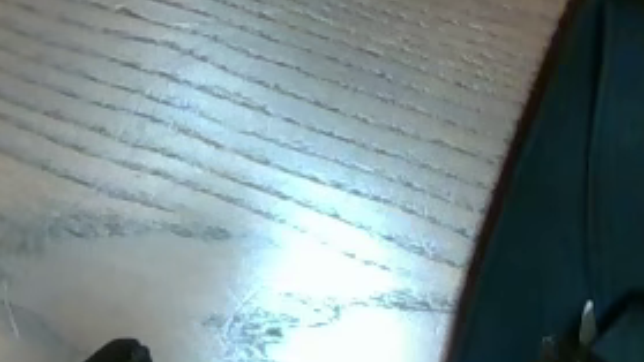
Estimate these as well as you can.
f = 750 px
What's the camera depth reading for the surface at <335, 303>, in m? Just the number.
0.228

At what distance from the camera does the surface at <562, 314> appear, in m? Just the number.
0.220

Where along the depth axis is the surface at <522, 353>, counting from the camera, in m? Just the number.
0.226

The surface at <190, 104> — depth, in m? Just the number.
0.204

